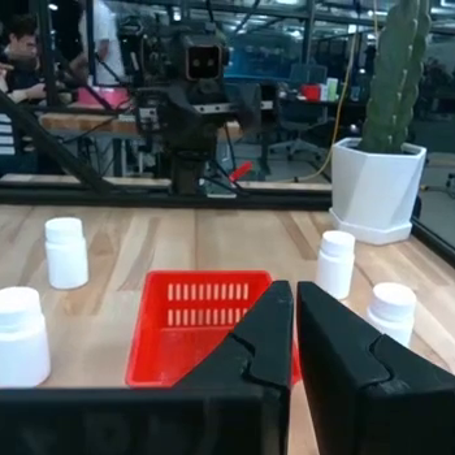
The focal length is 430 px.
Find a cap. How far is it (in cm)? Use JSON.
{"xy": [12, 310], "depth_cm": 29.4}
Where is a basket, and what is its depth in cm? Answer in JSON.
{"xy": [196, 303], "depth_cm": 39.9}
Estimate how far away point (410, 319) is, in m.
0.35
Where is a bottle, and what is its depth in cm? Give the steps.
Position in the image: (336, 255)
Edges: (317, 261), (353, 267)
Apparent size = √((353 − 317)² + (267 − 261)²) = 36 px
True size ≈ 4.0 cm
Distance from the camera = focal length × true size / apparent size = 430 × 4.0 / 36 = 47.8 cm
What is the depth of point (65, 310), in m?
0.42
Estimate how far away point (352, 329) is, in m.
0.08
